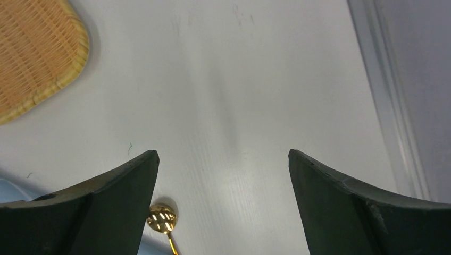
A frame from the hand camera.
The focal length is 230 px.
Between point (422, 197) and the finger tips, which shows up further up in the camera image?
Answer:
The finger tips are further up in the camera image.
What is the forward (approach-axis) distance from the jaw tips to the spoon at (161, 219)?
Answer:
0.017 m in the pointing direction.
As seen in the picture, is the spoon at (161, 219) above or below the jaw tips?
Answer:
The spoon at (161, 219) appears below the jaw tips in the picture.
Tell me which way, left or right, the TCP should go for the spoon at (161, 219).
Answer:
Left, I think.
